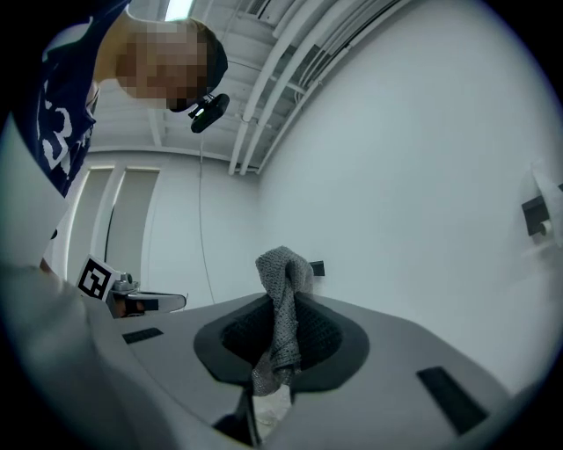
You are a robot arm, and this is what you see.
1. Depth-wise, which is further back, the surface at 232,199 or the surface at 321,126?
The surface at 232,199 is deeper.
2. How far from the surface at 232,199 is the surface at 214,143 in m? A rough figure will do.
Somewhere around 1.1 m.
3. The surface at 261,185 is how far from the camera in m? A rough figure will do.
Somewhere near 2.3 m.
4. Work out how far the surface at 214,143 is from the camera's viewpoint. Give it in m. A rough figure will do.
2.0 m from the camera.
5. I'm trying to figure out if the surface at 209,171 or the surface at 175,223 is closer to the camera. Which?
Going with the surface at 175,223.
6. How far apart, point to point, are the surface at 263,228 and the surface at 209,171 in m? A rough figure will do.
Around 1.5 m, point to point.
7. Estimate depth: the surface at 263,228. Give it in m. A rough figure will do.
It's roughly 2.0 m from the lens.
